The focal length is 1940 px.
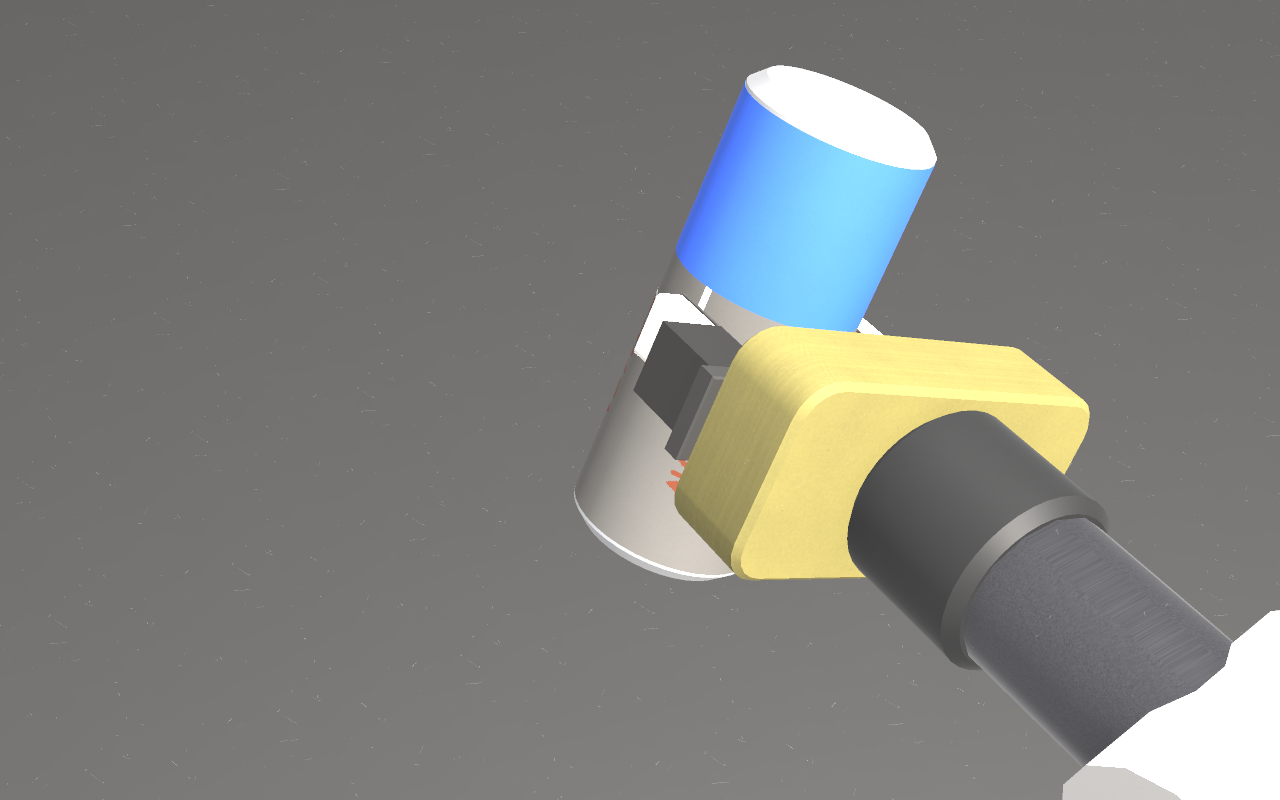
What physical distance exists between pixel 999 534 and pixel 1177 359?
4.833 feet

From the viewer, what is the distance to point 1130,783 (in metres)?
0.376

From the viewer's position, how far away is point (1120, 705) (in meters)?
0.399

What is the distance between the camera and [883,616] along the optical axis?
163.4 cm

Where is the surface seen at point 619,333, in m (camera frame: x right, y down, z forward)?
(-0.019, -0.063, 1.832)

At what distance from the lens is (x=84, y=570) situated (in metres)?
1.638

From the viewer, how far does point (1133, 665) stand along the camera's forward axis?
400 millimetres

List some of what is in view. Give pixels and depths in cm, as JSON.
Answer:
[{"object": "can", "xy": [756, 266], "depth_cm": 48.8}]

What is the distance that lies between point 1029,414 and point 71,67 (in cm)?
175.9

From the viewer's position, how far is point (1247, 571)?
1677mm

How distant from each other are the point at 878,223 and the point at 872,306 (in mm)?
1389

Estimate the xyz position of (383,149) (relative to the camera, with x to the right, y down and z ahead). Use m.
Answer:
(-0.262, -0.256, 1.986)

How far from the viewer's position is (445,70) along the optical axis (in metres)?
2.069

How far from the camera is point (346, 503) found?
1.693m

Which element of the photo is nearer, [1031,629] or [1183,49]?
[1031,629]

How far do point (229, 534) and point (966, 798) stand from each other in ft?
2.152

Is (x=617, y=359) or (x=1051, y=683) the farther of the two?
(x=617, y=359)

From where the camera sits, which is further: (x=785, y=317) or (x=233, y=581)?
(x=233, y=581)
